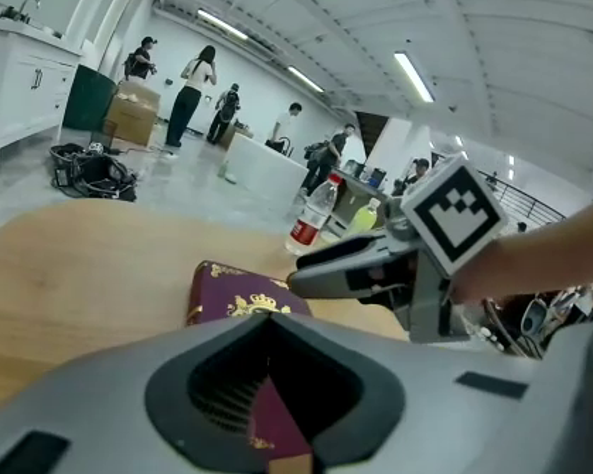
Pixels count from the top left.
Give me the range from the camera to the spot at <208, 55>.
2.32 m
The spot at <201, 156> vs the spot at <304, 94>, which is nearer the lens?
The spot at <201, 156>
What's the as-the-crow-flies distance from the spot at <401, 78> to the spot at <201, 156>?
3.94 m
hey which is further back, the spot at <371, 109> or the spot at <401, 78>
The spot at <371, 109>
Depth of the spot at <411, 321> from the viewer?
0.18 m
Give the depth of the spot at <156, 244> relative to the camera.
0.31 m
